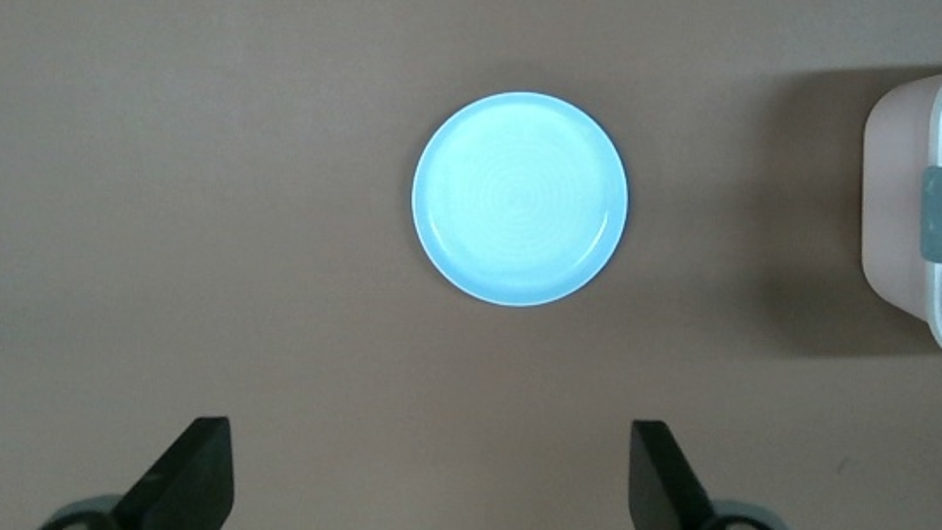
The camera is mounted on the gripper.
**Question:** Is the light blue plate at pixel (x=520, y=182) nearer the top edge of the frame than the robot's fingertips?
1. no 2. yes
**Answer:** 2.

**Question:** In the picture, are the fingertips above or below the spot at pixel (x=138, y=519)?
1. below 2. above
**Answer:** 2.

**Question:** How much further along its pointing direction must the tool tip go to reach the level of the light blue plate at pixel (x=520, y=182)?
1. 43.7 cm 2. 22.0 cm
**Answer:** 1.

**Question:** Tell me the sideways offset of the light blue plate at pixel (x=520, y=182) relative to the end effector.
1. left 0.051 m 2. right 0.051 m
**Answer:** 2.

